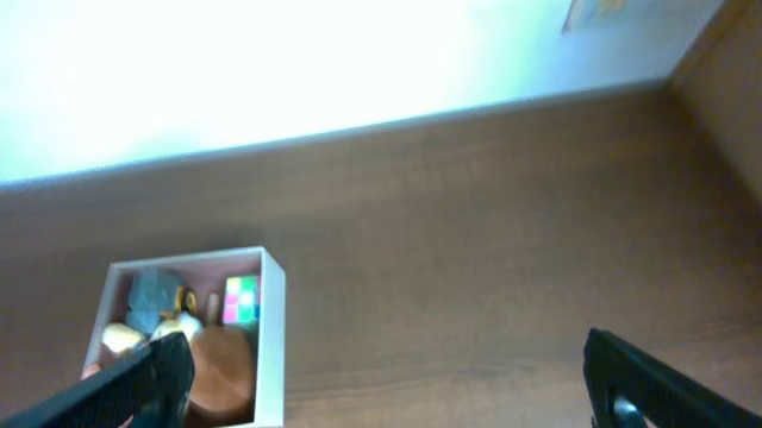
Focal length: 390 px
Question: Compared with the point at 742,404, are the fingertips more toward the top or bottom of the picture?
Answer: top

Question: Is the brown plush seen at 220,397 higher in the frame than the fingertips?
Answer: no

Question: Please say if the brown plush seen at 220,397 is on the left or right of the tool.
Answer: left

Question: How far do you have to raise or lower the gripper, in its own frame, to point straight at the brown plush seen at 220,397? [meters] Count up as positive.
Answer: -0.269

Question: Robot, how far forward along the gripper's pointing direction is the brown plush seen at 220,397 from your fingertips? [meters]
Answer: 0.209

